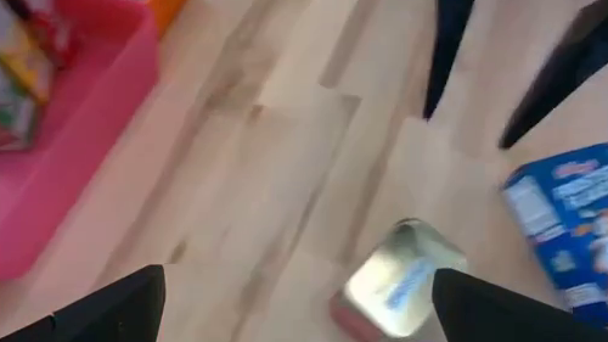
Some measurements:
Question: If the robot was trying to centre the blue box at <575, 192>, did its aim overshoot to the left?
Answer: yes

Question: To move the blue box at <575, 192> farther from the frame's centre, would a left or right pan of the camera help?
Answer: left

